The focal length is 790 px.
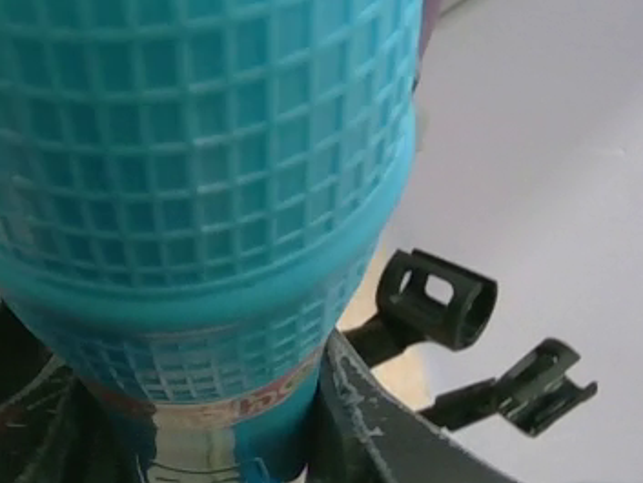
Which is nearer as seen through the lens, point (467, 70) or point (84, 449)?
point (84, 449)

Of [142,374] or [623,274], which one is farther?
[623,274]

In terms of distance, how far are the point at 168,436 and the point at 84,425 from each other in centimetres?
1.2

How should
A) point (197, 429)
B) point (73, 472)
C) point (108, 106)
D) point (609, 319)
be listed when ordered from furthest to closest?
point (609, 319) > point (197, 429) > point (73, 472) > point (108, 106)

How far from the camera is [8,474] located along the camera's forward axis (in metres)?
0.08

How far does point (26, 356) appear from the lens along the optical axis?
0.19 metres

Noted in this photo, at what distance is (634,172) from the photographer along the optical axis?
782 mm

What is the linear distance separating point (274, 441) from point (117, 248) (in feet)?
0.16

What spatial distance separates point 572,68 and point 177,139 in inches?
32.98

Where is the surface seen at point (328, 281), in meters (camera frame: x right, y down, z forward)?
(0.001, 0.004, 0.082)

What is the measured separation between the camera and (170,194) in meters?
0.07

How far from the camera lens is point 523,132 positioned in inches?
33.57

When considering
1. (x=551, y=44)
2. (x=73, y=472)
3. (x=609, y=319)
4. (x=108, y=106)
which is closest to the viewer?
(x=108, y=106)

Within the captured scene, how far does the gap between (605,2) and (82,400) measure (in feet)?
2.76

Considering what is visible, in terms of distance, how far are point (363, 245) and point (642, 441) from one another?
72.3 cm

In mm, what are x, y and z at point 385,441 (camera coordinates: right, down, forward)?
(7, 23, 91)

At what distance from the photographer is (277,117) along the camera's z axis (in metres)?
0.06

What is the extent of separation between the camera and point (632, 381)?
74.1cm

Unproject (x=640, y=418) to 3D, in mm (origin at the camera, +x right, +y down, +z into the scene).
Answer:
(281, 157, 731)

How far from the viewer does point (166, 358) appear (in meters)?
0.08

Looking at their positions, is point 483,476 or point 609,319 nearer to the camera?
point 483,476

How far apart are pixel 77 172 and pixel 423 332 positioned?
330 millimetres

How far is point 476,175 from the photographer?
2.864ft
